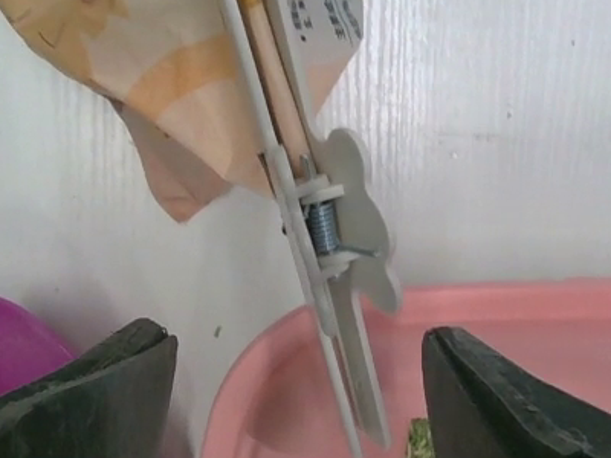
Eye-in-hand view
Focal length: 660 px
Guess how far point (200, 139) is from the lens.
208 mm
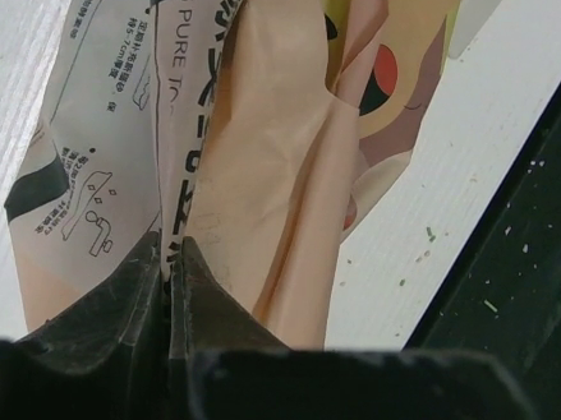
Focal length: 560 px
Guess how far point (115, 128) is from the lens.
159 mm
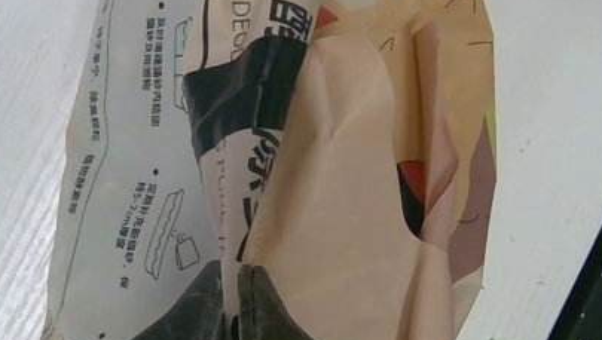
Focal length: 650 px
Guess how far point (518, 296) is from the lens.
281 mm
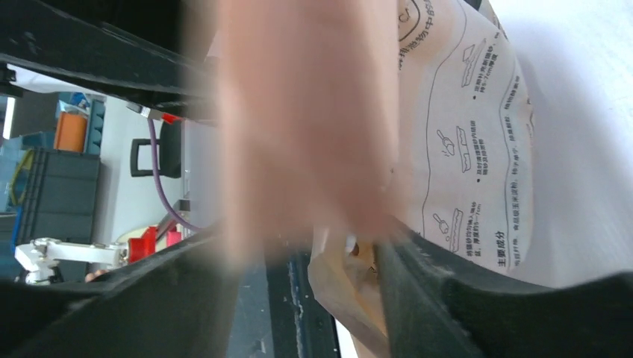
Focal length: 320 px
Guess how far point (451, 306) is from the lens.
68 mm
